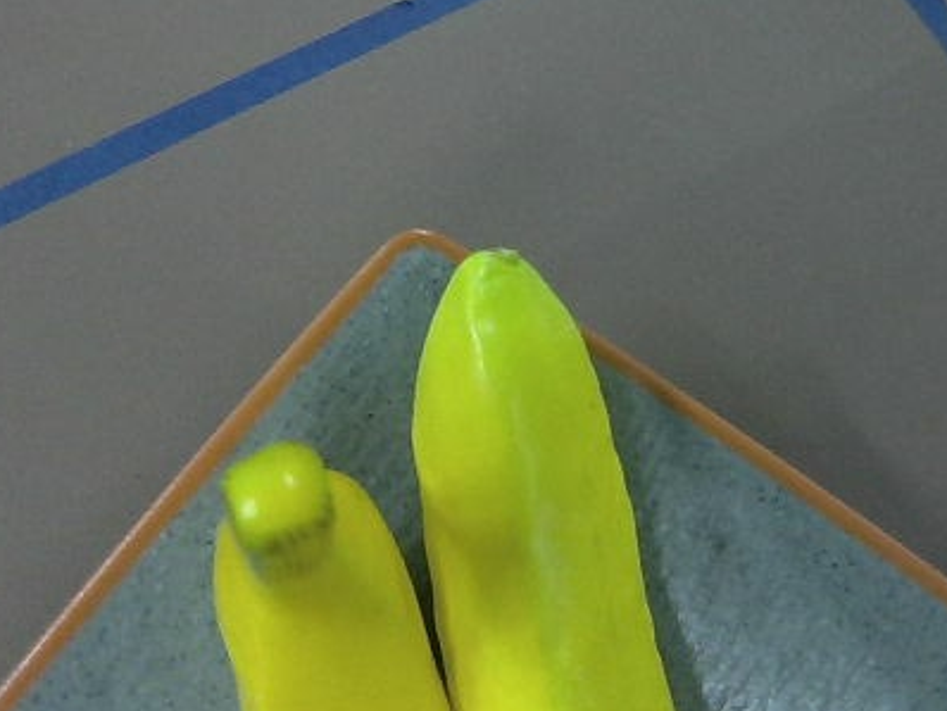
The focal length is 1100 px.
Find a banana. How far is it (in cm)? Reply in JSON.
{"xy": [546, 624], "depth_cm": 19.4}
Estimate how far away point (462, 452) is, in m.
0.197
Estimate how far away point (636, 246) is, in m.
0.300
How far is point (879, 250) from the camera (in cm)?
30.7
